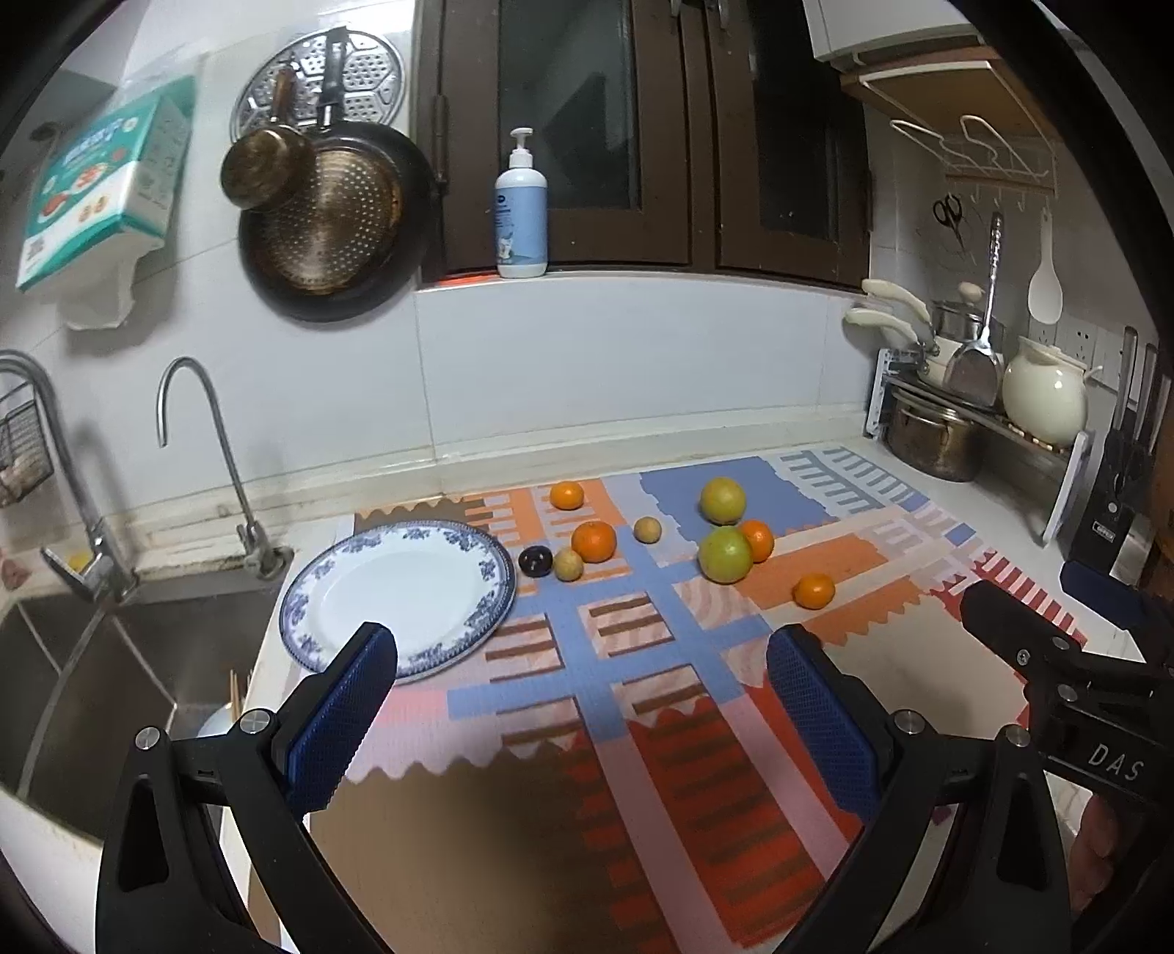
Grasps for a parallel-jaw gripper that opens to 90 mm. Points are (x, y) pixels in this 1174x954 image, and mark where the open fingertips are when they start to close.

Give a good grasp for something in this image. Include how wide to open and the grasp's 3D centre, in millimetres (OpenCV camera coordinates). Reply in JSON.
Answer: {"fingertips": [[533, 500], [603, 504]], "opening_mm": 80, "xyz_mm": [-14, 4, 498]}

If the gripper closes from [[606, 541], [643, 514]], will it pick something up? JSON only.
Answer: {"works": false, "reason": "misses"}

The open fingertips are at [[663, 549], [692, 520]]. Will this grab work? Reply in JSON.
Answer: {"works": false, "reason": "misses"}

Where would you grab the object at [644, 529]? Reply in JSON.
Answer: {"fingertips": [[628, 550], [662, 522]]}

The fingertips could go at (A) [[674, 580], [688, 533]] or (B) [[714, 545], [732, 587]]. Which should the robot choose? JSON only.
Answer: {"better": "B", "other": "misses"}

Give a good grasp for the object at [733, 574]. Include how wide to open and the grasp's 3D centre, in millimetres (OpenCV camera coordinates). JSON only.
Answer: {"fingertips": [[690, 569], [754, 561]], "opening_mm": 61, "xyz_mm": [125, 58, 376]}

